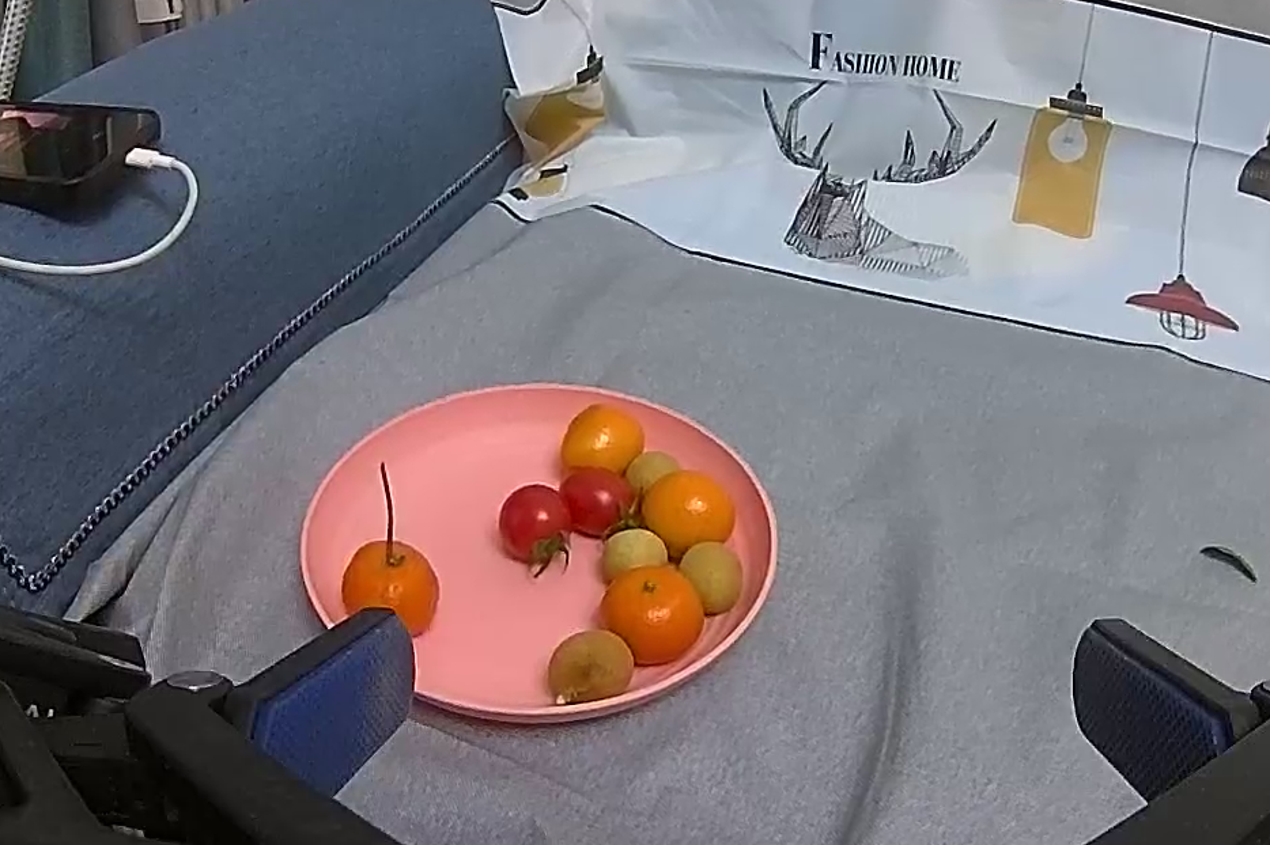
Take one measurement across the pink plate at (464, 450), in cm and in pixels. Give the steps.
True size ≈ 19.6 cm
Edge pixels: (301, 552), (774, 552)
Size in the image = 774 − 301 = 473 px
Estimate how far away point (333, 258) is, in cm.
53.3
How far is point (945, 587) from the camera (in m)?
0.431
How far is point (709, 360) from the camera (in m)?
0.566
